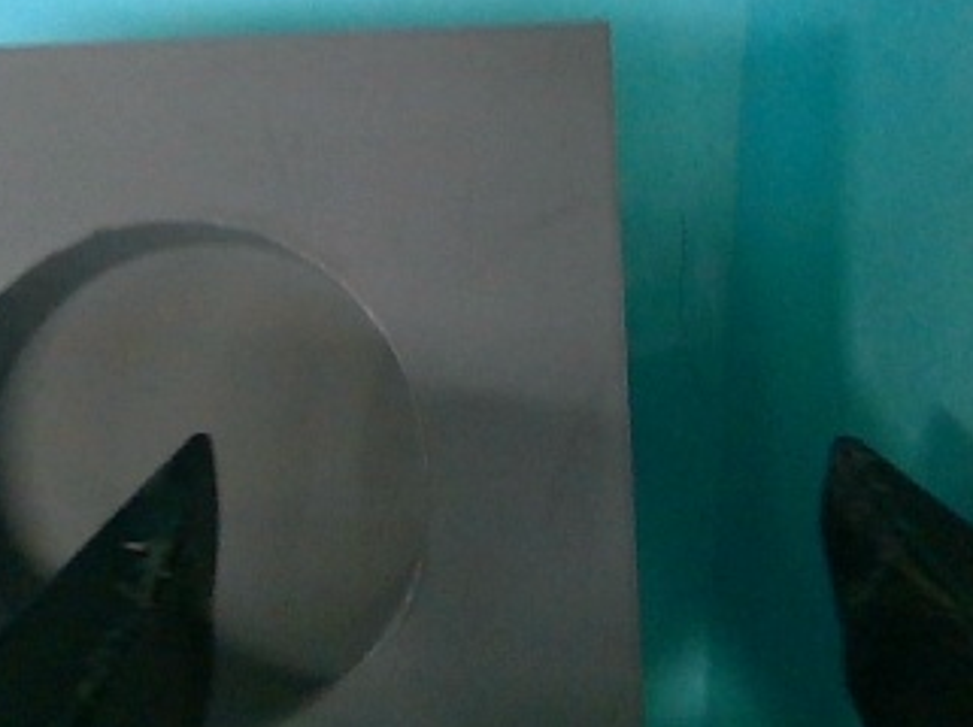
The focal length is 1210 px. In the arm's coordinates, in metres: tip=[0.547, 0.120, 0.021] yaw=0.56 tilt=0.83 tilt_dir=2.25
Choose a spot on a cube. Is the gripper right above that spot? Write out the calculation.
Cube: at (459, 368)
Where the gripper would land: (498, 478)
Error right in the image ≈ -0.004 m
Error up in the image ≈ 0.011 m
Image right, in the arm's axes = (cos(yaw), sin(yaw)) = (cos(0.56), sin(0.56)) = (0.847, 0.531)
Image up, in the arm's axes = (-sin(yaw), cos(yaw)) = (-0.531, 0.847)
Move = error right · image right + error up · image up = -0.004 · (0.847, 0.531) + 0.011 · (-0.531, 0.847) = (-0.009, 0.007) m
Goal = tip + move = (0.547, 0.120) + (-0.009, 0.007) = (0.538, 0.127) m
Length of the move = √((-0.009)² + 0.007²) = 0.011 m
Lined up (within 0.02 m)? 0.011 < 0.02, so yes
